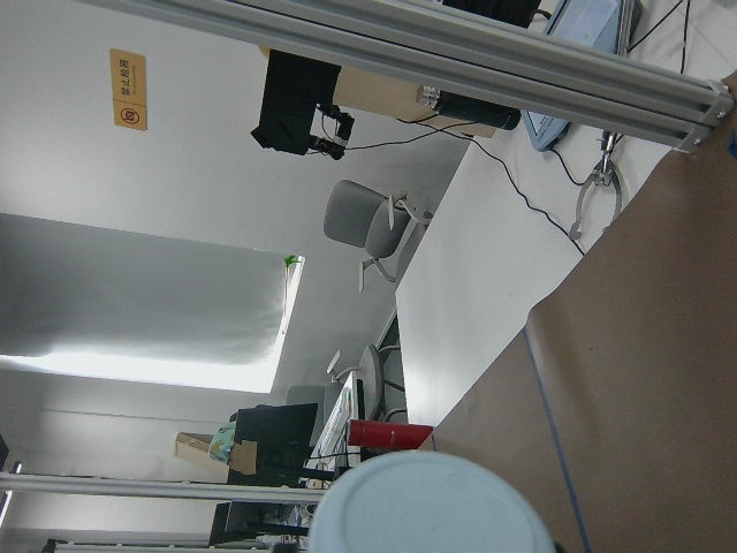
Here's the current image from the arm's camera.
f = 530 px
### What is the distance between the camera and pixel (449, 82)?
47.6 cm

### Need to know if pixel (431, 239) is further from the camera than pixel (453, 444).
yes

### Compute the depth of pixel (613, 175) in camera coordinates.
82.7 cm

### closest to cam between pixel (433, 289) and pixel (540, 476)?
pixel (540, 476)

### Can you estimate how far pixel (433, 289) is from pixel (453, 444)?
56.7 cm

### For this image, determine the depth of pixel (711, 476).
49.1 cm

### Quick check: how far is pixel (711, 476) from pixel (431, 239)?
115.1 cm

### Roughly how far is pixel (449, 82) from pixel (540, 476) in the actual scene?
55.3 cm

